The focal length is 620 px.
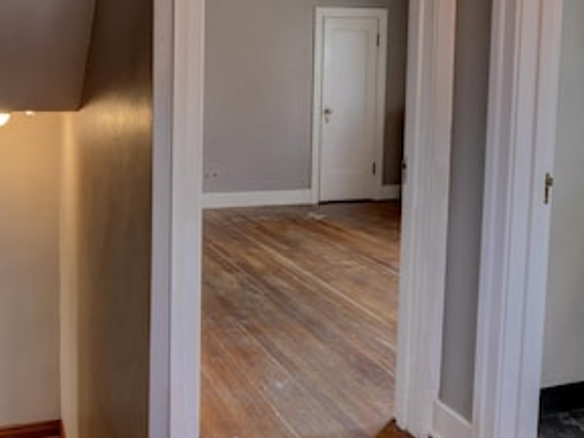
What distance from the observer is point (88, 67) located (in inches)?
113

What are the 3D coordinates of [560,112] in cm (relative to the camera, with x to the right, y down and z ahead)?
(93, -39, 242)

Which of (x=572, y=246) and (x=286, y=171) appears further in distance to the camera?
(x=286, y=171)

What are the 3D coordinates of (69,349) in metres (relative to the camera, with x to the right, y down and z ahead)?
(-1.54, 0.90, 4.23)

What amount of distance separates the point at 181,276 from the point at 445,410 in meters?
1.00

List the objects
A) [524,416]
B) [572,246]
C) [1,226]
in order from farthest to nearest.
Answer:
[1,226]
[572,246]
[524,416]

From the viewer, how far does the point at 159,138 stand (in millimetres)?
1694

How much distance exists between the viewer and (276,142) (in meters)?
6.27

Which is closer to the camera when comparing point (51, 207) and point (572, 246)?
point (572, 246)

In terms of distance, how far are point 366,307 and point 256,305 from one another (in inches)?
23.2

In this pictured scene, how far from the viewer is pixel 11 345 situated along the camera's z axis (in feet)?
14.7

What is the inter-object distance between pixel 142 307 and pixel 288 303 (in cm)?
173

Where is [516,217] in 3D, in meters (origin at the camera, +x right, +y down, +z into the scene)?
(0.60, -0.01, 1.91)

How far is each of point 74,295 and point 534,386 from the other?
109 inches

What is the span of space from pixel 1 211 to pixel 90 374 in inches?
63.9

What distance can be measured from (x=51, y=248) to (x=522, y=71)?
3.65m

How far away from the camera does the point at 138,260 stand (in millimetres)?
1985

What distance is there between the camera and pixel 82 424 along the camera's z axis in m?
3.78

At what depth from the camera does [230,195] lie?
6.18 metres

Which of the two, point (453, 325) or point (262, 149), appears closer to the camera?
point (453, 325)

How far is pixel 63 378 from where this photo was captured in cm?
454

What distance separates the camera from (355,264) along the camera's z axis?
4.44 m

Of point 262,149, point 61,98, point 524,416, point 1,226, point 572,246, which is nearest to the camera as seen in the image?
point 524,416
